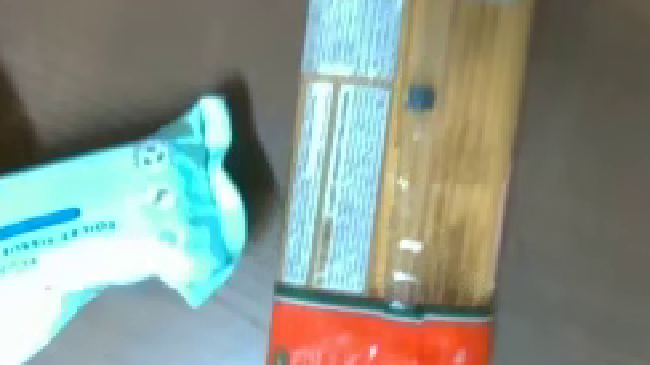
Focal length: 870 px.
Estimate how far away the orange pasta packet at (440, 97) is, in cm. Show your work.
Real span ≈ 8.2 cm
Endpoints: (301, 83), (519, 105)
Span in pixels = √((519 - 301)² + (105 - 83)²) = 219 px
Distance = focal length × real span / span in pixels = 870 × 8.2 / 219 = 32.6 cm
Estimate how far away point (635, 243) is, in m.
0.35
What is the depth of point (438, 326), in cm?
31.2
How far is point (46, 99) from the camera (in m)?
0.35
